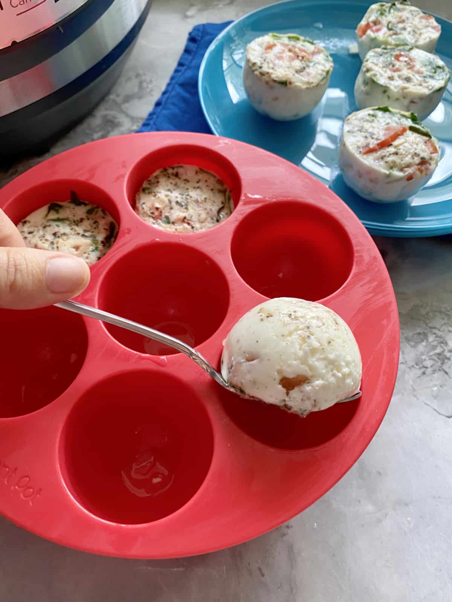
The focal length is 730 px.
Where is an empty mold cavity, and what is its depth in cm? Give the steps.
Pixel: (137, 448)
Endpoints: (80, 504), (192, 391)
Size in the image = √((192 − 80)² + (504 − 391)²) = 159 px
Real size ≈ 6.4 cm
Depth = focal length × real size / size in the image = 730 × 6.4 / 159 = 29.4 cm
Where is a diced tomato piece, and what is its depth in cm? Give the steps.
Pixel: (388, 139)
Endpoints: (363, 154), (405, 126)
Size in the image = √((405 − 363)² + (154 − 126)²) = 50 px
Real size ≈ 2.5 cm
Depth = focal length × real size / size in the image = 730 × 2.5 / 50 = 36.5 cm
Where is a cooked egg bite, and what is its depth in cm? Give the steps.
Pixel: (292, 355)
Endpoints: (225, 343), (361, 368)
Size in the image = √((361 − 225)² + (368 − 343)²) = 138 px
Real size ≈ 5.0 cm
Depth = focal length × real size / size in the image = 730 × 5.0 / 138 = 26.4 cm
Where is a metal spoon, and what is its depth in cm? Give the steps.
Pixel: (161, 339)
Endpoints: (62, 301), (358, 397)
Size in the image = √((358 − 62)² + (397 − 301)²) = 311 px
Real size ≈ 12.0 cm
Depth = focal length × real size / size in the image = 730 × 12.0 / 311 = 28.2 cm
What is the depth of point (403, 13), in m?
0.432
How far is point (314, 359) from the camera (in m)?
0.264
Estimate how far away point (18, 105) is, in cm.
32.3
